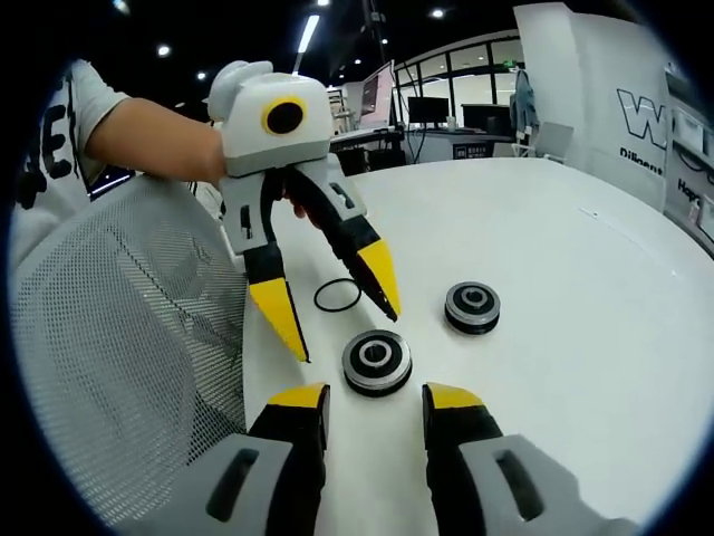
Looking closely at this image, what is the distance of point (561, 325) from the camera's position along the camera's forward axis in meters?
0.140

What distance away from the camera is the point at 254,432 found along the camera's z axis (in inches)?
2.54

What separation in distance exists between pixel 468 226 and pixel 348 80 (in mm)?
5159

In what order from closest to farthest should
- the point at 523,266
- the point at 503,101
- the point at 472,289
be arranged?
the point at 472,289, the point at 523,266, the point at 503,101

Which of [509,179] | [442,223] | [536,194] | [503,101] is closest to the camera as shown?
[442,223]

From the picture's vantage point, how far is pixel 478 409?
72mm

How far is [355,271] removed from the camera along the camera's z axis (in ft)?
0.502

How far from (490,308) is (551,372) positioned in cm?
6.7

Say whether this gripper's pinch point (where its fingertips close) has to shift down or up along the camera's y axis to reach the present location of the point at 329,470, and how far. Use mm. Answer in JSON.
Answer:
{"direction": "down", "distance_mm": 43}

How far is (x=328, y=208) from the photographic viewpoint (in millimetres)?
152

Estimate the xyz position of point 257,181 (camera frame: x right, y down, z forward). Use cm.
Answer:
(-7.3, -6.3, 13.8)

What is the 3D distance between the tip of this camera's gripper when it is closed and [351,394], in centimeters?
2.0

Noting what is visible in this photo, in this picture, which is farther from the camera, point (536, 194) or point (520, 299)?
point (536, 194)

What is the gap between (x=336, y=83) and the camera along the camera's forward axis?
362.5 cm

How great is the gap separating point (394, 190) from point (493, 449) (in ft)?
1.508

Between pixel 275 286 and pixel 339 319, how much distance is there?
8.0cm

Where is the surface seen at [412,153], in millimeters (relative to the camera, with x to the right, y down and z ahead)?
(450, -1204, 2102)

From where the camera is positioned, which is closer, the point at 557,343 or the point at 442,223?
the point at 557,343

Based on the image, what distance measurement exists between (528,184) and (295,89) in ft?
1.797

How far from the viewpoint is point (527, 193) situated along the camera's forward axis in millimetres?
381

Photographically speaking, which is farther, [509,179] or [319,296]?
[509,179]

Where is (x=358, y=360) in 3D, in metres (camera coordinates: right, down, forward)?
(-0.005, 0.050, 0.134)

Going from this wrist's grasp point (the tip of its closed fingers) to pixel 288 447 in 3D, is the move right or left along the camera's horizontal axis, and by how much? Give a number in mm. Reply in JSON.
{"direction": "left", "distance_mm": 28}

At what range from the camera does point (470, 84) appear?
234.0 centimetres

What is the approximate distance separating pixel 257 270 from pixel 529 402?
178mm

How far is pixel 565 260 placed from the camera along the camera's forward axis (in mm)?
202

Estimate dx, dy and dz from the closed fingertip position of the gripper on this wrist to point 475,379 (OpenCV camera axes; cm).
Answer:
(6.4, 0.3, 0.2)
